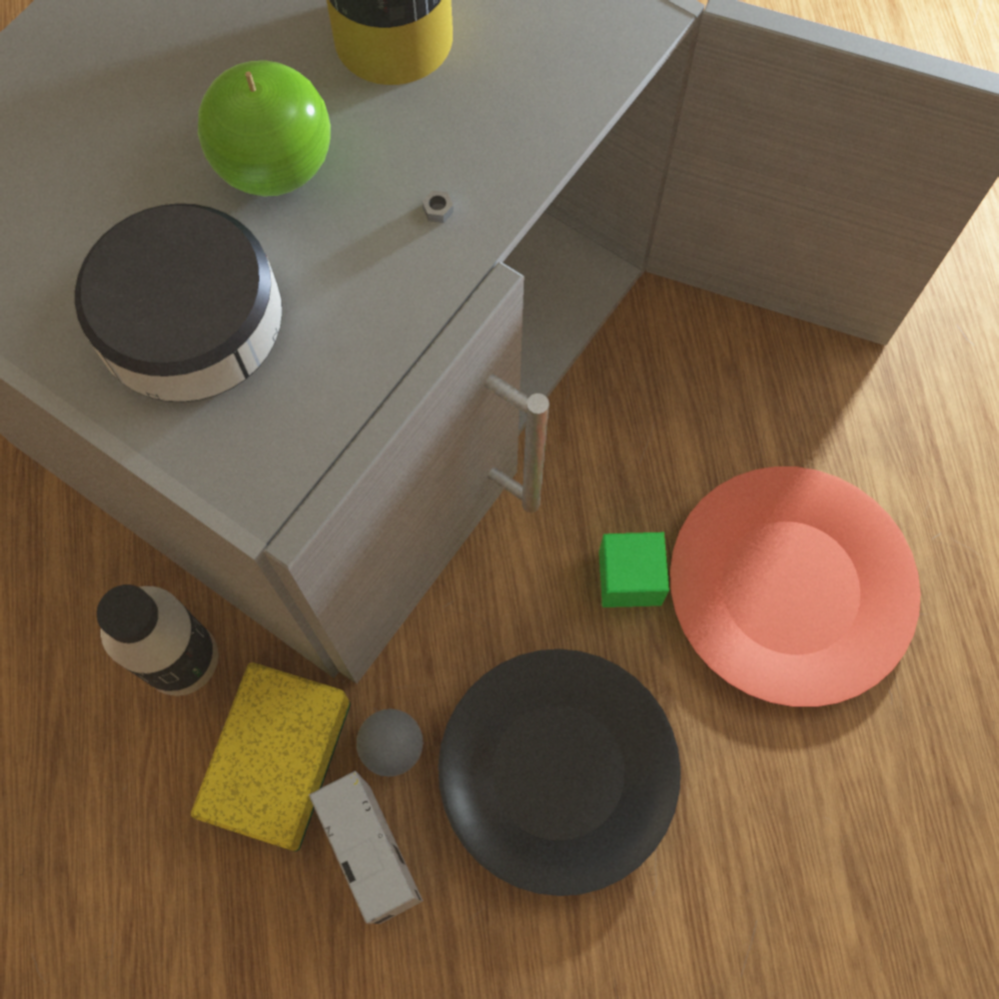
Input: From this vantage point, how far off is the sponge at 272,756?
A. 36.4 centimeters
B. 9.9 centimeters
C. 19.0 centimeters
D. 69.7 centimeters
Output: D
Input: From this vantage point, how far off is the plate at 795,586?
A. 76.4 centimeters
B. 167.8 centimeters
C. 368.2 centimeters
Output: A
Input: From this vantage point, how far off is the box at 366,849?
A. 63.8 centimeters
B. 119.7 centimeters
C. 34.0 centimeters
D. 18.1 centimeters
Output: A
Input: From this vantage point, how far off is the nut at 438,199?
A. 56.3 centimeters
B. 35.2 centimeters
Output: A
